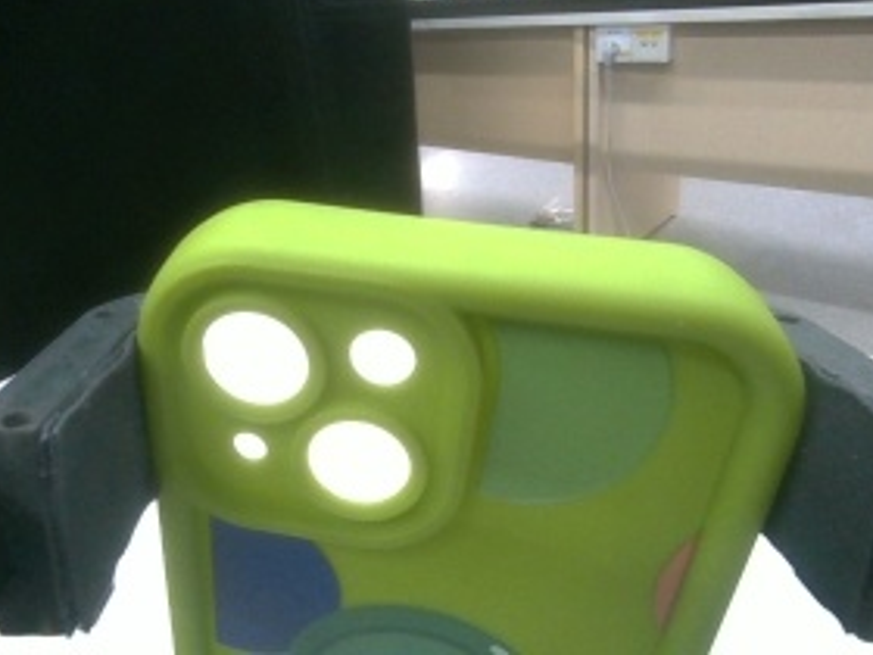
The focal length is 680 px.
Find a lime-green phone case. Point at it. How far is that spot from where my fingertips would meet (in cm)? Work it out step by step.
Where the fingertips would meet: at (424, 334), depth ≈ 11.2 cm
Lime-green phone case: at (478, 410), depth ≈ 8.1 cm
Ahead = object depth - fingertip depth = 8.1 - 11.2 = -3.1 cm
Right of the fingertips ≈ 0.4 cm
Down from the fingertips ≈ 0.7 cm
Distance = √(ahead² + right² + down²) = √((-3.1)² + 0.4² + 0.7²) = 3.2 cm
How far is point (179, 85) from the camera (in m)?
1.376
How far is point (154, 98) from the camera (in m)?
1.332
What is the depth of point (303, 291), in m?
0.080
